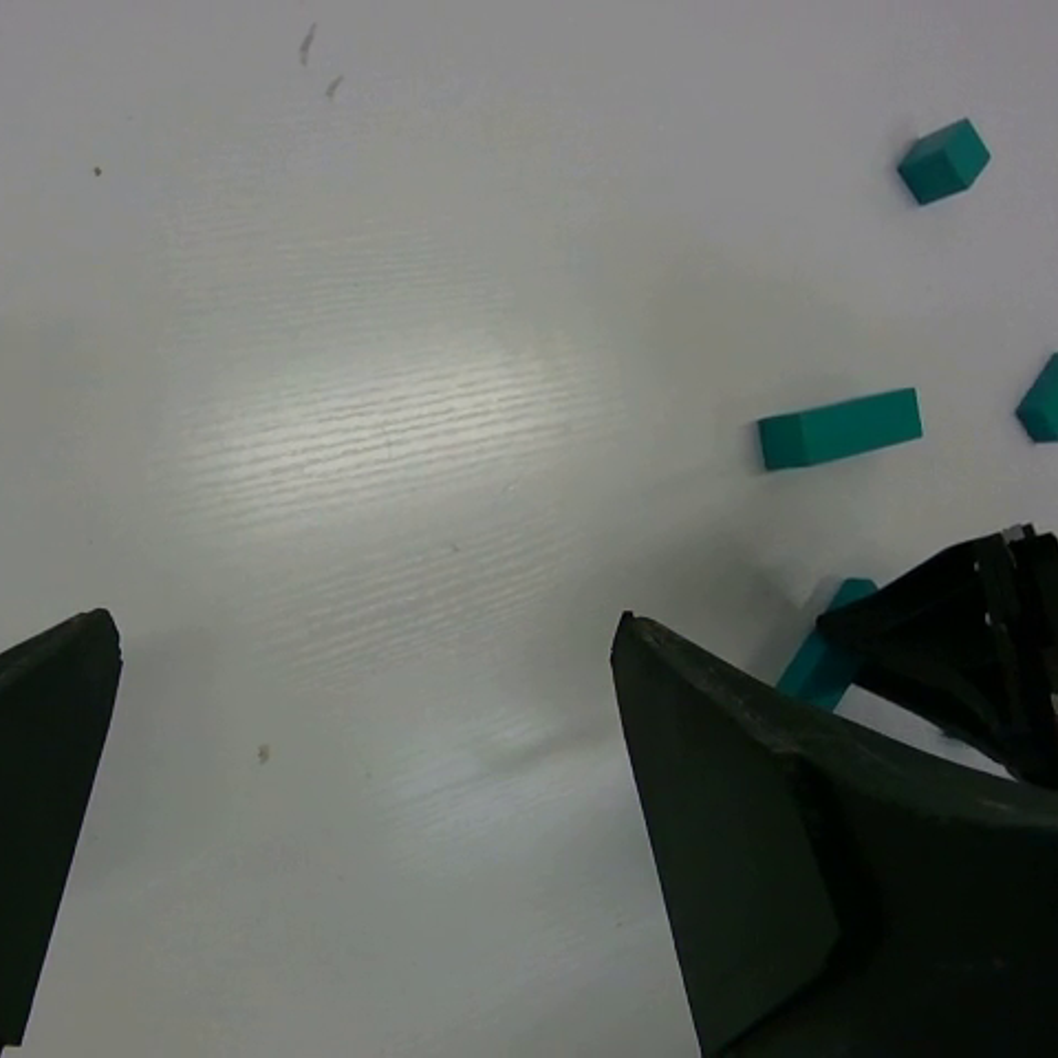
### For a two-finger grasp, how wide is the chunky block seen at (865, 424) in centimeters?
2.5

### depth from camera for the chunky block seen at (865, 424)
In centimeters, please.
39.2

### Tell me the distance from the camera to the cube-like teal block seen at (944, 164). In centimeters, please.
41.7

